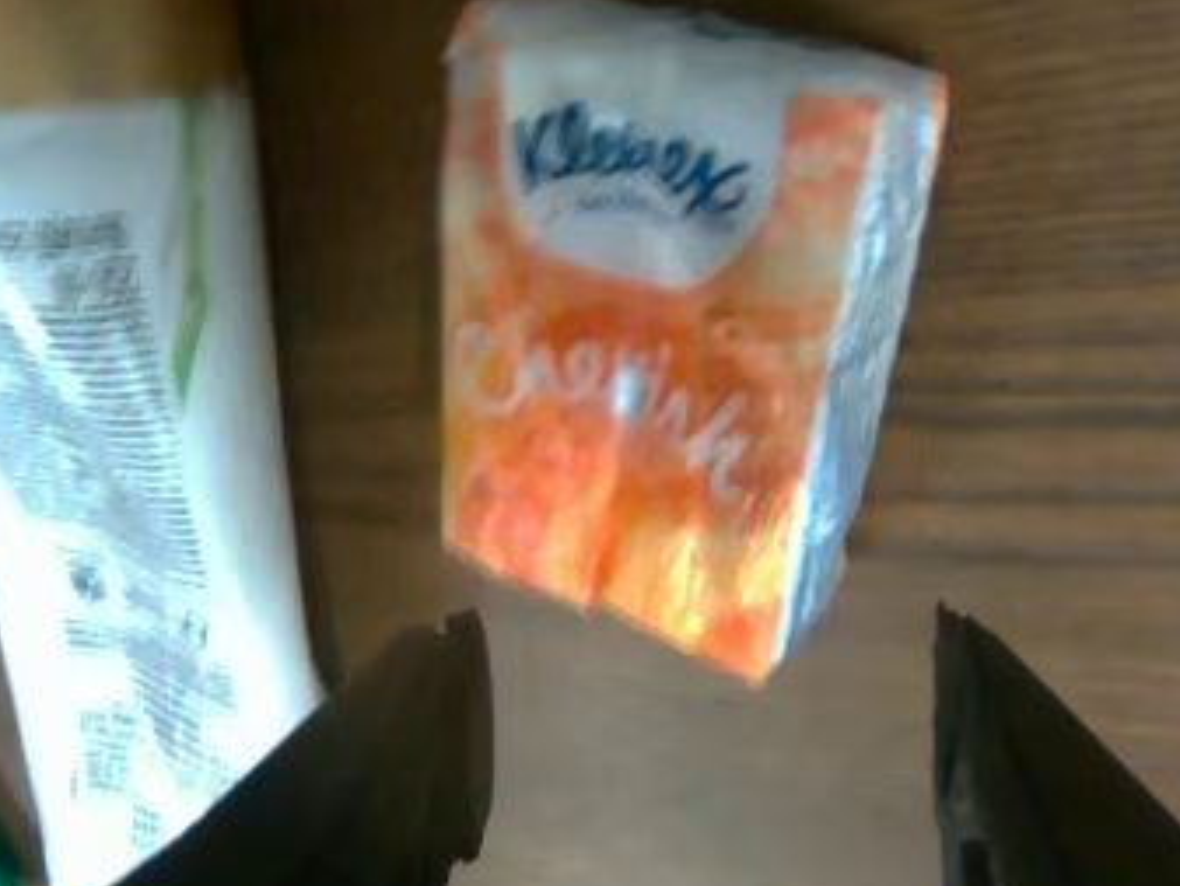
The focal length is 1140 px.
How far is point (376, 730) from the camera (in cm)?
7.3
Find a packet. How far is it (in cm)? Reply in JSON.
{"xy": [691, 155], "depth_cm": 12.0}
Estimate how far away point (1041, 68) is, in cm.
12.8
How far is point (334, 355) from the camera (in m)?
0.189
